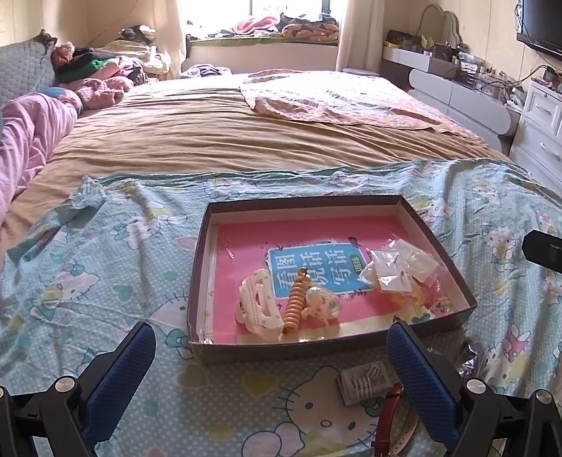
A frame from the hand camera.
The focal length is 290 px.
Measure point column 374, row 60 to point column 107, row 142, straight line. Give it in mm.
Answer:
About 2675 millimetres.
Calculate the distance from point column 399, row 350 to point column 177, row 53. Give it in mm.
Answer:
About 2639 millimetres.
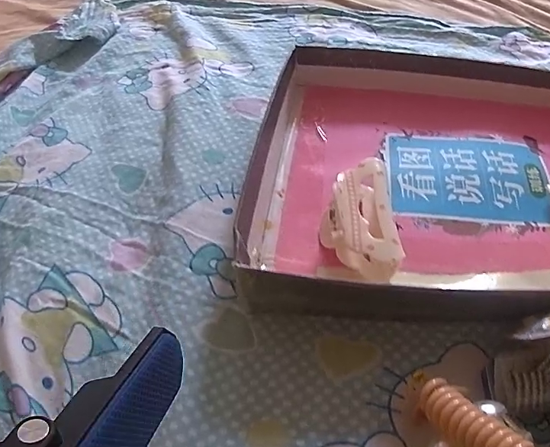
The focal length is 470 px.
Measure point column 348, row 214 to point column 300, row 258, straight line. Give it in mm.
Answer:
About 40 millimetres.
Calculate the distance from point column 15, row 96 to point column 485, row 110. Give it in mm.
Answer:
About 450 millimetres.
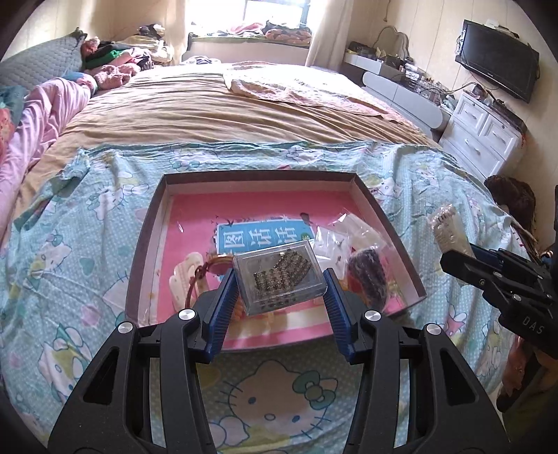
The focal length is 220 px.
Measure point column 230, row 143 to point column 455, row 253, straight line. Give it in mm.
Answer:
About 416 millimetres.
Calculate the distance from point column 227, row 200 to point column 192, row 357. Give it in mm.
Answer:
About 256 millimetres.
